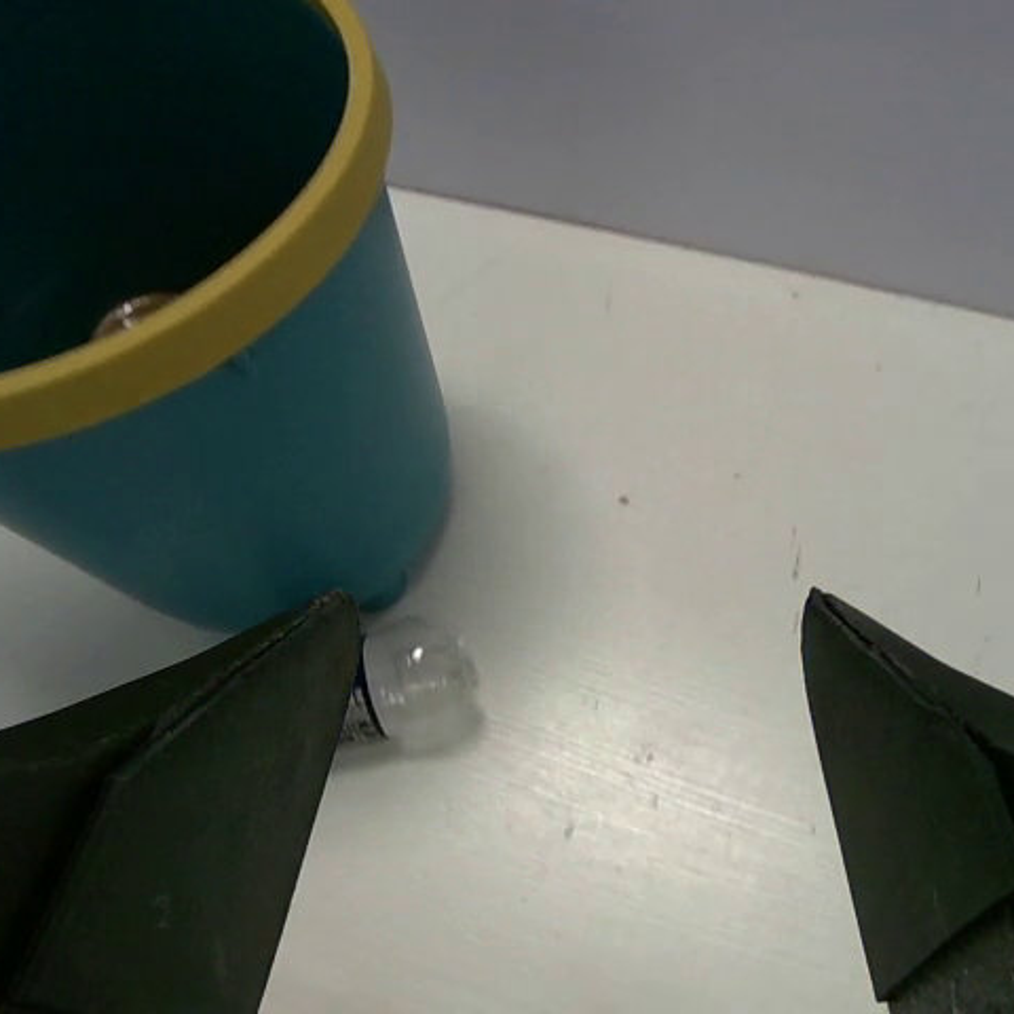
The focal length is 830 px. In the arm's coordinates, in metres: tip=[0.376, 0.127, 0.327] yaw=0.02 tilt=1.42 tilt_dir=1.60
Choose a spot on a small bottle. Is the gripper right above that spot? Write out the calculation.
Small bottle: pixel (412, 681)
Spot straight below the gripper: (627, 861)
Gap right in the picture ≈ -0.106 m
Gap up in the picture ≈ 0.077 m
Picture right, in the arm's axes = (cos(yaw), sin(yaw)) = (cos(0.02), sin(0.02)) = (1.000, 0.020)
Picture up, in the arm's axes = (-sin(yaw), cos(yaw)) = (-0.020, 1.000)
Move = gap right × picture right + gap up × picture up = -0.106 × (1.000, 0.020) + 0.077 × (-0.020, 1.000) = (-0.108, 0.075) m
New position = tip + move = (0.376, 0.127) + (-0.108, 0.075) = (0.268, 0.202) m
Length of the move = √((-0.108)² + 0.075²) = 0.131 m
Lined up (within 0.02 m)? 0.131 ≥ 0.02, so no
